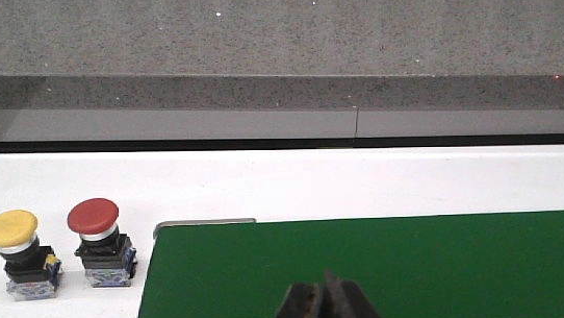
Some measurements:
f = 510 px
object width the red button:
3.7 centimeters
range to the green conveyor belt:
35.7 centimeters
